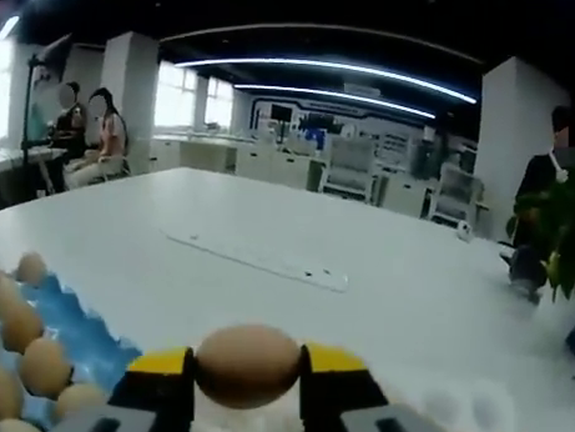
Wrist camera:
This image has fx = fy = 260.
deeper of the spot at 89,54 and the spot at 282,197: the spot at 89,54
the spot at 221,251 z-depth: 0.397 m
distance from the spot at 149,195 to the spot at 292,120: 5.463 m
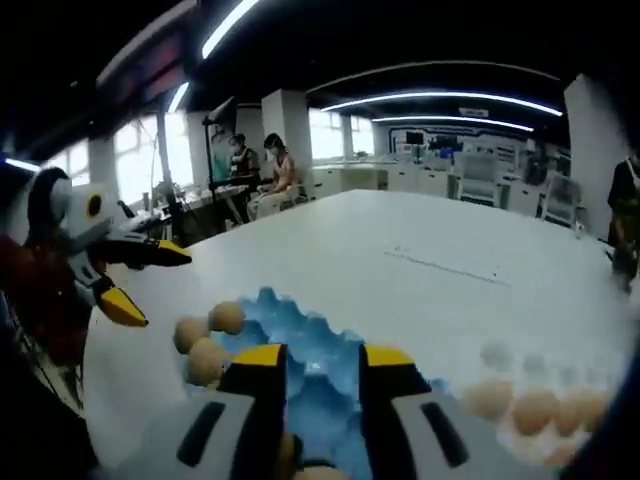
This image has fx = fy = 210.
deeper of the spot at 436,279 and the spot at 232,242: the spot at 232,242
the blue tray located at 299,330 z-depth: 0.202 m
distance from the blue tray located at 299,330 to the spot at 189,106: 4.937 m
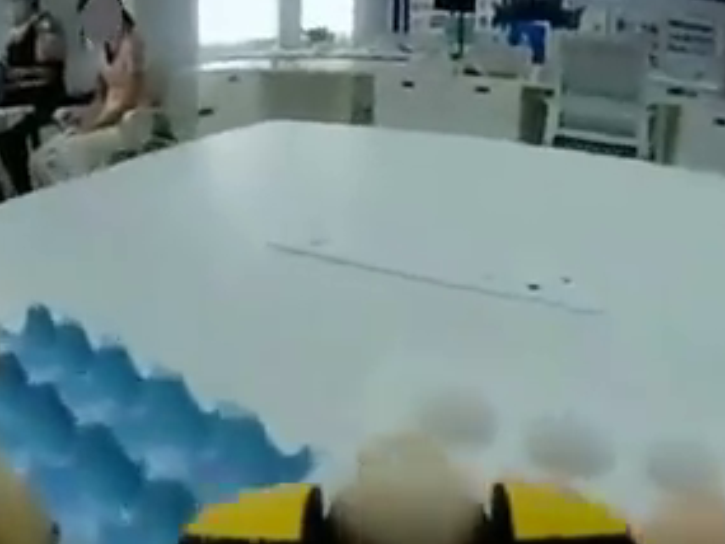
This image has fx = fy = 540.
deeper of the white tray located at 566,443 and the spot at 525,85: the spot at 525,85
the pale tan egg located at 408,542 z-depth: 0.101 m
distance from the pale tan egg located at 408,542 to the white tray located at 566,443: 0.136 m
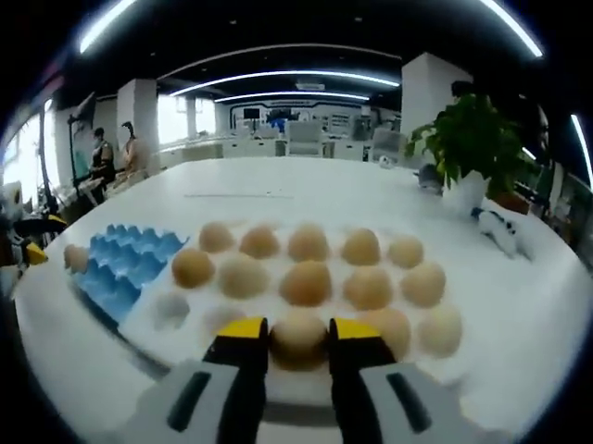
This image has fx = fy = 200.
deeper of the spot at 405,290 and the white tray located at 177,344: the spot at 405,290
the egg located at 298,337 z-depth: 0.097 m
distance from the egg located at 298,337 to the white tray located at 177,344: 0.091 m
